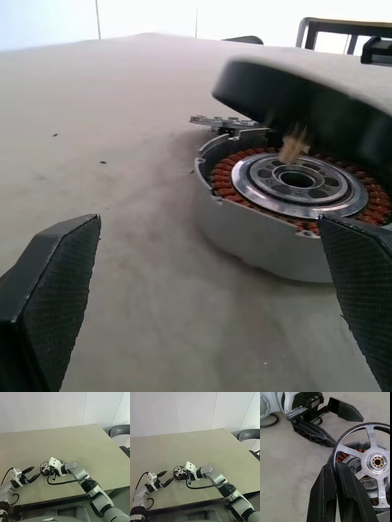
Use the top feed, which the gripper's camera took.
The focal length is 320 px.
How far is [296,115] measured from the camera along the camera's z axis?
14.7 cm

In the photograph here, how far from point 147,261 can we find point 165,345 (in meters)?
0.04

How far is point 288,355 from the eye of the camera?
0.318 ft

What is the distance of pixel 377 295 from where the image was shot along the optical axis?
0.239 ft

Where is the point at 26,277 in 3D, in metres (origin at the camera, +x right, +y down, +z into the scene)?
(-0.034, 0.016, 0.061)

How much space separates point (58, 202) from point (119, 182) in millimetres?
36

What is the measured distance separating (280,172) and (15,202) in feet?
0.44

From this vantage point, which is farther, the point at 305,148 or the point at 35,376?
the point at 305,148

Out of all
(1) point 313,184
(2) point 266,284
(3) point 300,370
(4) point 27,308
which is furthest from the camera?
(1) point 313,184

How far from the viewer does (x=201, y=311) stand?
0.11 metres

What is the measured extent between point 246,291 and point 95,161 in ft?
0.43

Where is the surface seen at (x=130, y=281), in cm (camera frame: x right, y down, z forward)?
(-2.5, 3.3, 11.9)

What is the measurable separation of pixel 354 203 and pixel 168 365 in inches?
3.97

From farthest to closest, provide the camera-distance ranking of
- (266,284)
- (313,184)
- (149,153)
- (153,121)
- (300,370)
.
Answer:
(153,121) → (149,153) → (313,184) → (266,284) → (300,370)

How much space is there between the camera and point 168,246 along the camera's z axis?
0.14 m

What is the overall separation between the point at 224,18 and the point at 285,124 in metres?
1.08

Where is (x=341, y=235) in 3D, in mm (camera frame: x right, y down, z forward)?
(40, 11, 89)

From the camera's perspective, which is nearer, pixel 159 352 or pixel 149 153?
pixel 159 352

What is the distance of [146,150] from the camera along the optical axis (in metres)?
0.22

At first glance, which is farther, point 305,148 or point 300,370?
point 305,148

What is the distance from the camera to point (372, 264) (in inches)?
2.96

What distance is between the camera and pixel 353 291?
0.275 ft

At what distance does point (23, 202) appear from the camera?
0.16m
